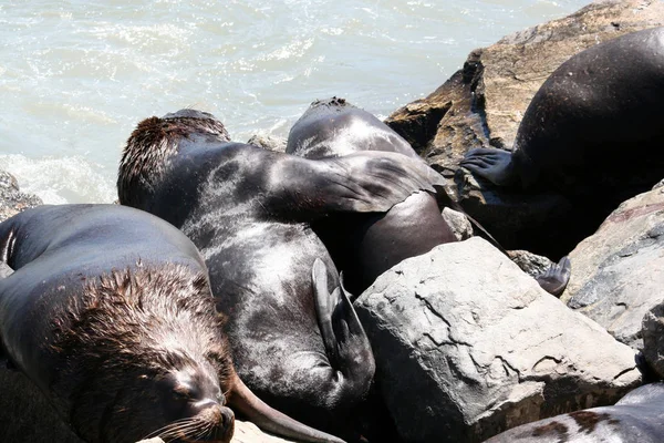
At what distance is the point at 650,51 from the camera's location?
45.0ft

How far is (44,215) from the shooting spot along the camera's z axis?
995 cm

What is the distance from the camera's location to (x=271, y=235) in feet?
33.0

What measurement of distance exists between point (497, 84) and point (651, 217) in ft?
18.6

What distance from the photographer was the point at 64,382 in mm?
7223

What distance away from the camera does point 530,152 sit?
1425cm

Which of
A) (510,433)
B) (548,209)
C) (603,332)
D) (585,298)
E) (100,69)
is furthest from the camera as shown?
(100,69)

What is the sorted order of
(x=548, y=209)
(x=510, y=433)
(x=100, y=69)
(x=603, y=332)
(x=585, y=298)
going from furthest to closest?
1. (x=100, y=69)
2. (x=548, y=209)
3. (x=585, y=298)
4. (x=603, y=332)
5. (x=510, y=433)

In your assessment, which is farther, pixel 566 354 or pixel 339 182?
pixel 339 182

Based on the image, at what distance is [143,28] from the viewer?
32.0 meters

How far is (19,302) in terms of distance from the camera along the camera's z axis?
25.8 feet

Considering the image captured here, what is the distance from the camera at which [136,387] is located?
7027 mm

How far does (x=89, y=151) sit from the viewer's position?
24.5m

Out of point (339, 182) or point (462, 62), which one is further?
point (462, 62)

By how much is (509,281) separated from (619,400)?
0.87 metres

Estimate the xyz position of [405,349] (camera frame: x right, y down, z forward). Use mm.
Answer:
(297, 516, 8484)

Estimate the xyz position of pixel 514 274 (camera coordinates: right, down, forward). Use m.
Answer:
(0.78, 0.23, 9.04)

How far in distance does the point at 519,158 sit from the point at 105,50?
55.1ft

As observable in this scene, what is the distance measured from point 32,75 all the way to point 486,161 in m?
15.2

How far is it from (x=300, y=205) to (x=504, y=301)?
72.1 inches

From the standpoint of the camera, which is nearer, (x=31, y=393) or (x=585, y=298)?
(x=31, y=393)

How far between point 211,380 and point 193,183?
11.3 feet

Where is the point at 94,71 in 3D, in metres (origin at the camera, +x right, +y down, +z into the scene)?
(-3.30, -2.08, 29.22)
